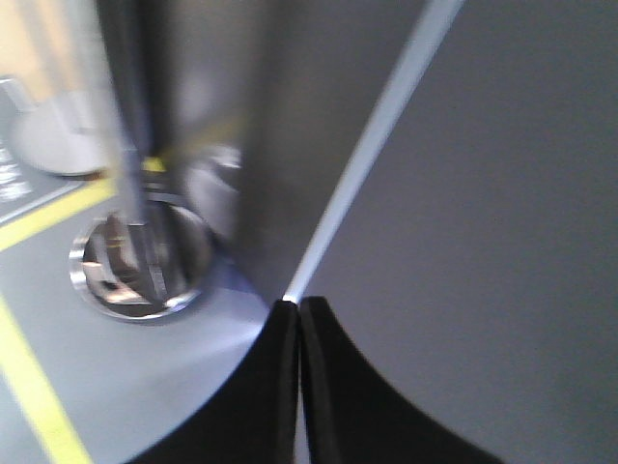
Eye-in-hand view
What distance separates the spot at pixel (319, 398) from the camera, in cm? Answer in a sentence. The camera sees the spot at pixel (319, 398) at a depth of 7.7 centimeters.
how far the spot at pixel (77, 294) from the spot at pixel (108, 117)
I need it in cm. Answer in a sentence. The actual distance between the spot at pixel (77, 294) and the spot at pixel (108, 117) is close to 57.3 centimeters.
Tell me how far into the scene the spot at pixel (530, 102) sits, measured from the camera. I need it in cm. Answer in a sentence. Measured from the camera, the spot at pixel (530, 102) is 34.4 centimeters away.
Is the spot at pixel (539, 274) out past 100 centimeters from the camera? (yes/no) no
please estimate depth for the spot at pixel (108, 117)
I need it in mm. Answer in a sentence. The spot at pixel (108, 117) appears at a camera distance of 671 millimeters.
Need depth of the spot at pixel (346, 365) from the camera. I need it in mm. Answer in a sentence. The distance between the lens and the spot at pixel (346, 365) is 85 millimeters.
